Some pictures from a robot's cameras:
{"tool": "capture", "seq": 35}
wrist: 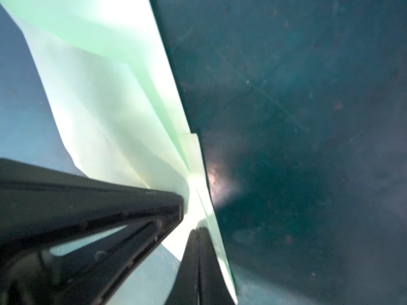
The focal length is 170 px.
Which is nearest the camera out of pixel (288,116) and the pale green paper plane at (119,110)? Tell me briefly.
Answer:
Pixel (288,116) is the nearer one.
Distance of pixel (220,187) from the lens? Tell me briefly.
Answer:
The camera is 0.086 m from pixel (220,187).
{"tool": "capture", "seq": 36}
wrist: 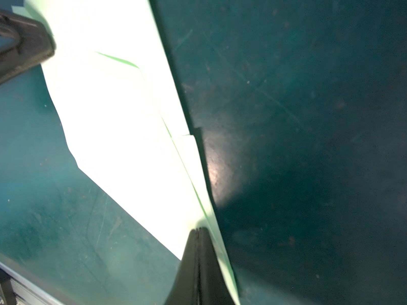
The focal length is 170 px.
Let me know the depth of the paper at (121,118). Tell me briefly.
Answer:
Depth: 0.095 m.
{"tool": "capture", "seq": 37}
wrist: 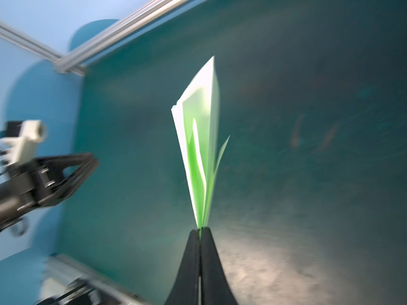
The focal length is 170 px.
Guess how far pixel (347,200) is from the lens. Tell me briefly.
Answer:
About 0.277 m.
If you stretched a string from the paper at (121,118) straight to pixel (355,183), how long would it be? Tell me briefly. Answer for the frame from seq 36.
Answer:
My estimate is 0.111 m.
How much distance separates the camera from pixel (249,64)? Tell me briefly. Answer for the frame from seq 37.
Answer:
The depth is 0.372 m.
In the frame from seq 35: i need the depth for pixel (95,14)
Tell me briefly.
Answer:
That's 0.079 m.
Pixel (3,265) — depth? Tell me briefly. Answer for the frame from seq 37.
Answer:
Around 0.534 m.
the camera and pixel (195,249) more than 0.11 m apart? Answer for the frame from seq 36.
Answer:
No.
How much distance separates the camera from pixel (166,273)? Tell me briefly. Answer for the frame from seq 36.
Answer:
Roughly 0.118 m from the viewpoint.
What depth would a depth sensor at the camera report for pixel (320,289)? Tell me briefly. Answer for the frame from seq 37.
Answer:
Roughly 0.279 m.
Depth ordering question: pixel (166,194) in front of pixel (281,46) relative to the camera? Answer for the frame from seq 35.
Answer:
No.
